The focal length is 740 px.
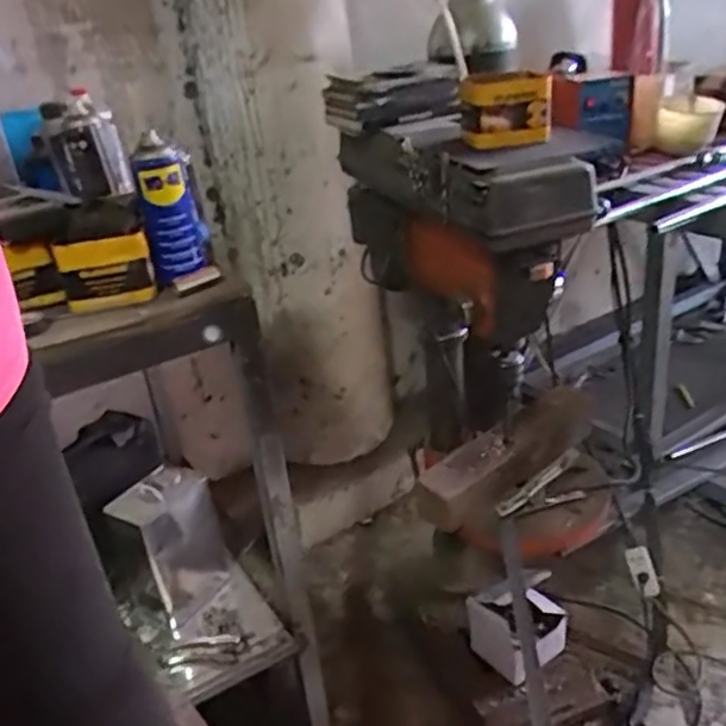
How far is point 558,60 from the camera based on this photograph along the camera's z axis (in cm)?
194.7

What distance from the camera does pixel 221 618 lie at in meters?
1.330

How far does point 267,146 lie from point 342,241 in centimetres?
29.9

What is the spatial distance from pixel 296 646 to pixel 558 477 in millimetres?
552

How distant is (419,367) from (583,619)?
0.909 meters

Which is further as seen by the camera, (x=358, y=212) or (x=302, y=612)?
(x=358, y=212)

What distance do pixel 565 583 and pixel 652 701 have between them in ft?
1.128

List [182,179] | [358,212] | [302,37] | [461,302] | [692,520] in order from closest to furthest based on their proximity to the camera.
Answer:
[182,179], [461,302], [358,212], [302,37], [692,520]

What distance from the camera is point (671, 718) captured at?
1.513 meters

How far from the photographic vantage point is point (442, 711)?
1607 millimetres

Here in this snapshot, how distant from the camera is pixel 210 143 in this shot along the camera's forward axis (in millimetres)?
1858

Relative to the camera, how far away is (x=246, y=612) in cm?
133.8

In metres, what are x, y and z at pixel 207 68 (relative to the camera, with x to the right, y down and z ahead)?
(-0.369, -0.700, 1.767)

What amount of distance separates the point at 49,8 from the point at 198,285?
3.279 ft

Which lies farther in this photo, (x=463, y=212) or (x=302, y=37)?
(x=302, y=37)

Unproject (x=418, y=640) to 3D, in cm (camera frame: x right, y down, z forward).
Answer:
(12.7, 63.7, 170.6)

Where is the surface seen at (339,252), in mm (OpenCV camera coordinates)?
(-60, -287, 1939)

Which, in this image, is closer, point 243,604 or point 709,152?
point 243,604

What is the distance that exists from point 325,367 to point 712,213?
3.445 ft

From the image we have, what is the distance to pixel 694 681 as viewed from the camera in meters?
1.585

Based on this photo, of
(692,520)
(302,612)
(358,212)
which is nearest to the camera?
(302,612)

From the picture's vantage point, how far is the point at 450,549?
5.669ft

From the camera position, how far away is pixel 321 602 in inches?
73.15
